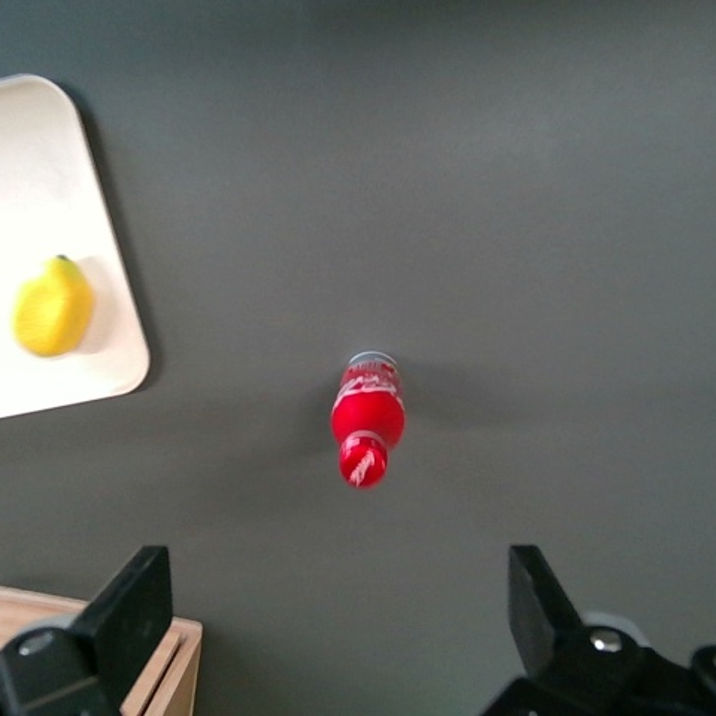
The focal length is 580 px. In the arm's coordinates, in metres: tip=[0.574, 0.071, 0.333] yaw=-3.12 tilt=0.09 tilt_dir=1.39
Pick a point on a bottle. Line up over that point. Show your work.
Bottle: at (367, 418)
Going straight down, the gripper lands at: (366, 335)
Offset right in the image ≈ 0.003 m
Offset up in the image ≈ -0.027 m
Image right, in the arm's axes = (cos(yaw), sin(yaw)) = (cos(-3.12), sin(-3.12)) = (-1.000, -0.022)
Image up, in the arm's axes = (-sin(yaw), cos(yaw)) = (0.022, -1.000)
Move = offset right × image right + offset up × image up = 0.003 × (-1.000, -0.022) + (-0.027) × (0.022, -1.000) = (-0.004, 0.027) m
New position = tip + move = (0.574, 0.071) + (-0.004, 0.027) = (0.570, 0.098) m
Distance to move = √((-0.004)² + 0.027²) = 0.027 m
Lined up to begin with (within 0.02 m)? 0.027 ≥ 0.02, so no
